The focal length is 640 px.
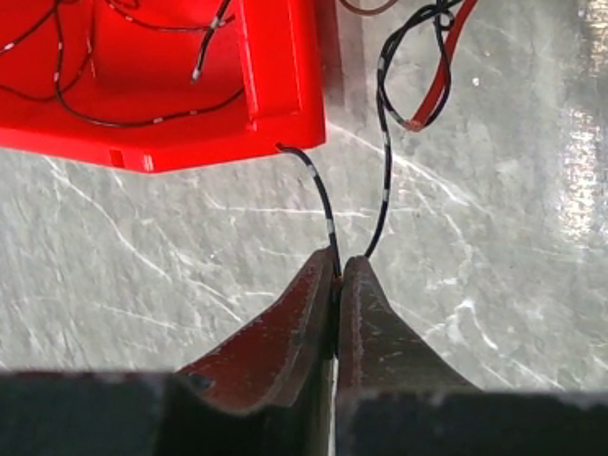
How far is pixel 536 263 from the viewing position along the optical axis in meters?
0.241

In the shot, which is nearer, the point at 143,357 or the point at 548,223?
the point at 548,223

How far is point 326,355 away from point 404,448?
0.072 metres

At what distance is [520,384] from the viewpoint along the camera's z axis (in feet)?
0.868

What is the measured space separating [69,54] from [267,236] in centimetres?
14.2

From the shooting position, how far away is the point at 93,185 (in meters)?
0.400

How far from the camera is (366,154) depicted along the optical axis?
27.1 cm

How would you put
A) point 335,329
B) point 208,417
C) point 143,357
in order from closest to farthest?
1. point 208,417
2. point 335,329
3. point 143,357

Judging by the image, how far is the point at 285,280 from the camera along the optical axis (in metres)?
0.328

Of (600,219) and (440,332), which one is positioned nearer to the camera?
(600,219)

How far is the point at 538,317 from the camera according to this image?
0.816 feet

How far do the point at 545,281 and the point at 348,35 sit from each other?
125 millimetres

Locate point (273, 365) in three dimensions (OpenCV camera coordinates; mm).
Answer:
(-4, 18, 86)

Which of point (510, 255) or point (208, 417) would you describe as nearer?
point (208, 417)

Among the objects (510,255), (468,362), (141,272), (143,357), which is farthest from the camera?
(143,357)

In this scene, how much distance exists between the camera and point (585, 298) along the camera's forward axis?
23.4 centimetres

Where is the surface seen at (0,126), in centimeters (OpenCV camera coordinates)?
(-13.0, -4.4, 28.6)

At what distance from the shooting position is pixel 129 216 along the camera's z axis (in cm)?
38.9

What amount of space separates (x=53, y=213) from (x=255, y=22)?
0.867 ft

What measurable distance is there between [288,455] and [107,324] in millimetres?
405

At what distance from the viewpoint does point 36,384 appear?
3.7cm

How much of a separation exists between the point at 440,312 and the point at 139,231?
0.635 feet

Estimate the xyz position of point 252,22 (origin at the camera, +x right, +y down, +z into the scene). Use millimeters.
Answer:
(-18, -74, 229)
